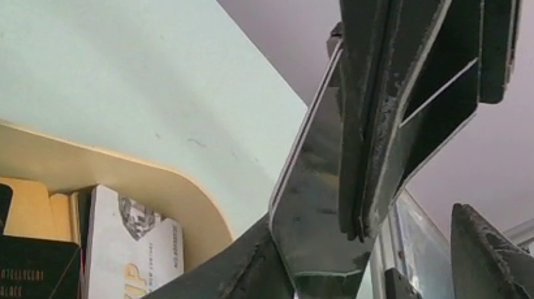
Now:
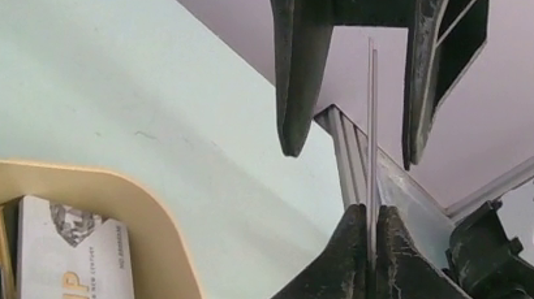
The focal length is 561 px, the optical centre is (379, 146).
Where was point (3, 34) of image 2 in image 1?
[83, 30]
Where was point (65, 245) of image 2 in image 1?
[129, 237]
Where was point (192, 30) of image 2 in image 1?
[243, 48]
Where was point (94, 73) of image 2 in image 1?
[157, 77]
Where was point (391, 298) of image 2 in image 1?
on the gripper
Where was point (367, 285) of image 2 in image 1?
on the gripper
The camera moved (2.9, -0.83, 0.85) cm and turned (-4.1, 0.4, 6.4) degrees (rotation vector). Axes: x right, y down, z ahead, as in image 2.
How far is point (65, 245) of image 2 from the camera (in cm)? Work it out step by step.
Same point in image 1: (129, 237)
Lens distortion: small
Without the rotation = (129, 237) rotated by (4.1, -0.4, -6.4) degrees = (136, 224)
Disparity in x = 136 − 65 = 71 px
Pixels from centre = 136 − 379 = -243 px
Depth = (focal length × move right − pixels from centre × move ahead) / disparity = (561 × 2.9 − (-243) × 0.85) / 71 = (1626.9 − (-206.55)) / 71 = 1833.45 / 71 = 25.8 cm
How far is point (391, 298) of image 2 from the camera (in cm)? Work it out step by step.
Same point in image 1: it moves with the camera, so can't triangulate
Estimated depth ≈ 8.3 cm
